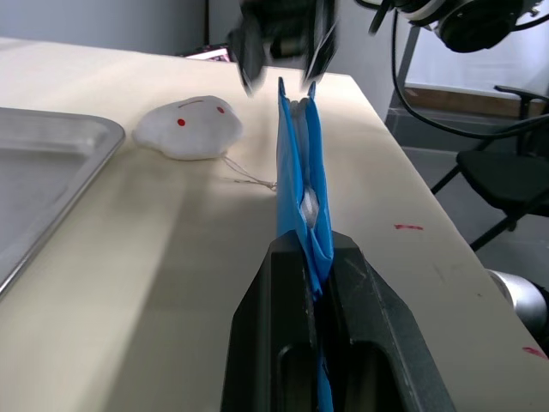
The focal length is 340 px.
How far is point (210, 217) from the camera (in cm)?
22.5
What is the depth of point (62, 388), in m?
0.13
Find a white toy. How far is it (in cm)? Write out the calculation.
Position in the image: (197, 128)
Edge pixels: (134, 136), (240, 123)
Apparent size = √((240 - 134)² + (136 - 123)²) = 107 px
Actual size ≈ 9.3 cm
Depth = focal length × actual size / apparent size = 340 × 9.3 / 107 = 29.6 cm
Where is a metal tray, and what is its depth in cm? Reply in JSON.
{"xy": [52, 152], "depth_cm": 29.1}
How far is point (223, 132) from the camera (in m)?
0.29
